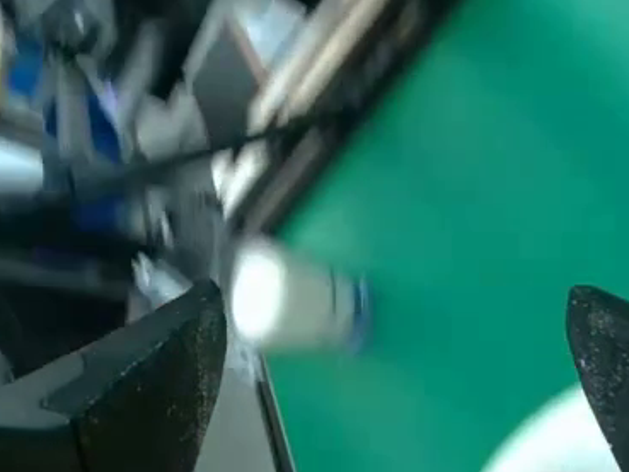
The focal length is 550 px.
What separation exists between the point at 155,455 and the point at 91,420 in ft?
0.07

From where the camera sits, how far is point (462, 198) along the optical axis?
0.38 m

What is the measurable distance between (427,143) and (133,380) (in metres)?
0.37

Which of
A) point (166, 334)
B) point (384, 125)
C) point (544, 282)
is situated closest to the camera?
point (166, 334)

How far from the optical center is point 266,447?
0.48 meters

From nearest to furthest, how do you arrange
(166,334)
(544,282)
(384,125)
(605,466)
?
(166,334), (605,466), (544,282), (384,125)

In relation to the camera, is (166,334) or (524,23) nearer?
(166,334)

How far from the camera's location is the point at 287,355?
500 millimetres

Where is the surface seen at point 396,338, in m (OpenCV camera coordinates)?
(0.060, 0.074, 0.400)

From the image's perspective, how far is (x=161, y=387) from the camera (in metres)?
0.08

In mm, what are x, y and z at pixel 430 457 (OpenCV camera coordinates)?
(75, 142, 353)

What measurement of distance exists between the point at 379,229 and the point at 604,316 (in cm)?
34.8

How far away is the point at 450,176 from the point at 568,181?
9.1 centimetres

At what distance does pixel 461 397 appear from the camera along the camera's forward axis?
34.5 cm

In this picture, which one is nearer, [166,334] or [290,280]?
[166,334]

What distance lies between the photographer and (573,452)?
0.869ft

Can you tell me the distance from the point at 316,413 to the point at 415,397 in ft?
0.35

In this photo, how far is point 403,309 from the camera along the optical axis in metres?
0.40

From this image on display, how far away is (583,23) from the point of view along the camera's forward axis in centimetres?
33.3

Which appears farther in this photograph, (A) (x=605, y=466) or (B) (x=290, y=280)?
(B) (x=290, y=280)

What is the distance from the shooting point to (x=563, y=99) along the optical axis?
33.3 cm

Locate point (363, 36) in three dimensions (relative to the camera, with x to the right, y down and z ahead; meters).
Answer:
(0.042, -0.169, 0.456)

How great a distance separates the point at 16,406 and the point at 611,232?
302 mm
